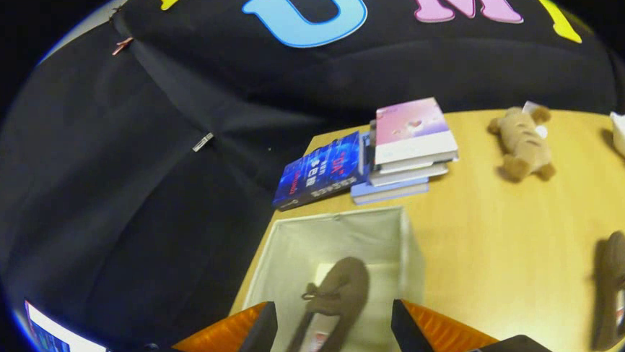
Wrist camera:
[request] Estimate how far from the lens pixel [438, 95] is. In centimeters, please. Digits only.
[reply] 60.5
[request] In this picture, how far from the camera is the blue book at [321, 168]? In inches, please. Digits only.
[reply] 23.1
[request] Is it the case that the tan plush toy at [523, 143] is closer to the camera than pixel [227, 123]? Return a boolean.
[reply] true
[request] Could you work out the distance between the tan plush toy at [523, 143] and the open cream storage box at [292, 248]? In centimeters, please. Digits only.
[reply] 49.4
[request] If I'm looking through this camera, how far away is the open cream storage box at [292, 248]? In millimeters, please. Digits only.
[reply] 355
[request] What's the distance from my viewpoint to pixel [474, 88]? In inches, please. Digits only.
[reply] 21.1
